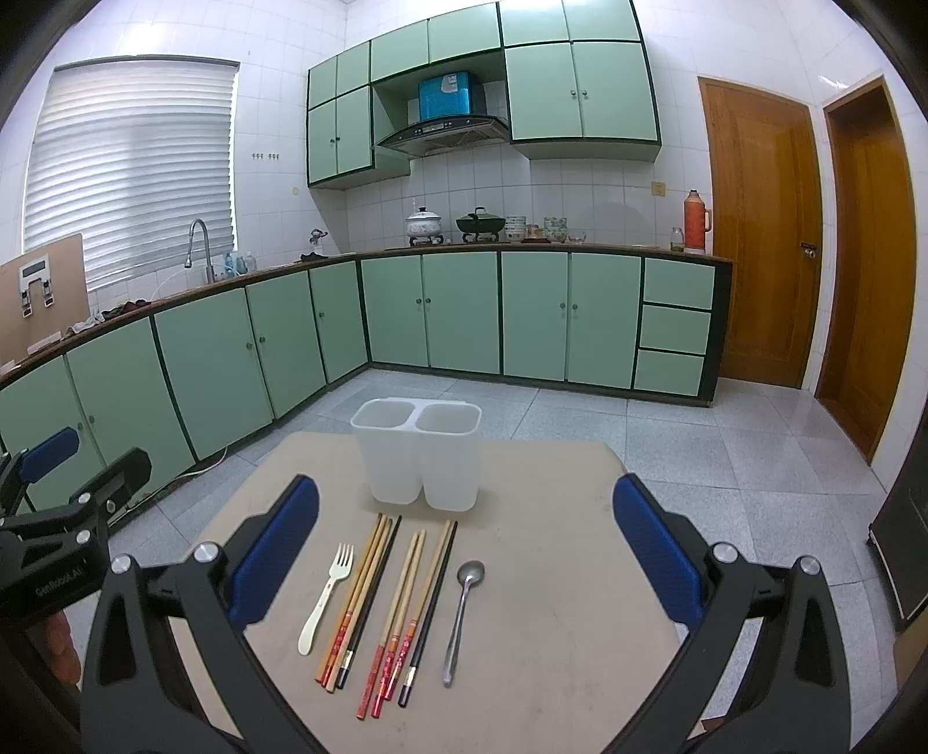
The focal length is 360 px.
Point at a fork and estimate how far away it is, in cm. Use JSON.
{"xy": [326, 598], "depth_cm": 29.8}
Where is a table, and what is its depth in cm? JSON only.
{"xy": [557, 638], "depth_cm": 25.5}
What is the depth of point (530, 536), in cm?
38.5
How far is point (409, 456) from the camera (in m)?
0.413
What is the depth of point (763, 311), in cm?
166.5
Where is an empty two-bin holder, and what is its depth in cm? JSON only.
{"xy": [418, 459], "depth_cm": 41.2}
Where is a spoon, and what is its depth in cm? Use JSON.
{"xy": [463, 618], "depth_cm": 28.7}
